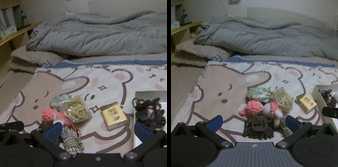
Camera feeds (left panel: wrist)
(1) open gripper how much for the yellow box at (113, 117)? A rough figure will do.
Solution: 6 cm
(2) If I'm looking through this camera, how far away is the grey duvet at (119, 33)? A rough figure will do.
Solution: 68 cm
(3) Not the pixel distance, the real one: how far is the yellow box at (113, 117) from the grey duvet at (119, 33)? A rough figure will do.
Solution: 62 cm
(4) The yellow box at (113, 117) — depth? A rough figure will do.
Solution: 29 cm
